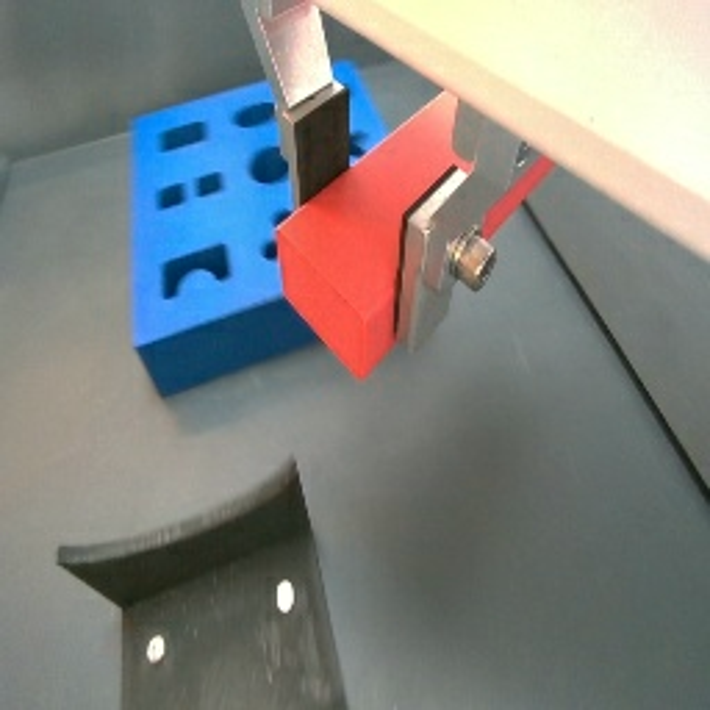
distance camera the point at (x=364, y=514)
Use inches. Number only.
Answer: 11.3
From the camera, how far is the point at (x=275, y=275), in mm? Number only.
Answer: 319
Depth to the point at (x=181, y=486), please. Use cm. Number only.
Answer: 30.1
